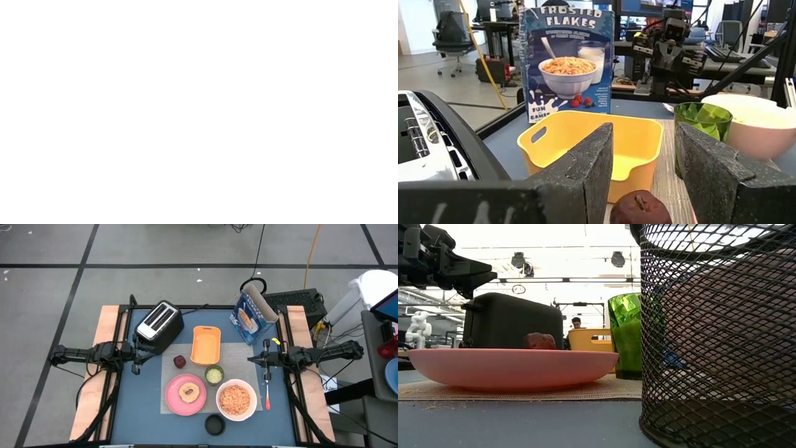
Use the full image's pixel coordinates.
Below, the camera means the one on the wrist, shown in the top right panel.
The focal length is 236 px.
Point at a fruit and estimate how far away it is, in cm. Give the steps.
Pixel: (640, 208)
Edges: (612, 207), (665, 207)
Size in the image = 665 - 612 = 53 px
Real size ~ 5.1 cm
Distance = focal length * real size / size in the image = 236 * 5.1 / 53 = 22.7 cm
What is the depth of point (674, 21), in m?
0.582
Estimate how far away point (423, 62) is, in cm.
456.8
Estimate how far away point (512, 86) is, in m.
3.232
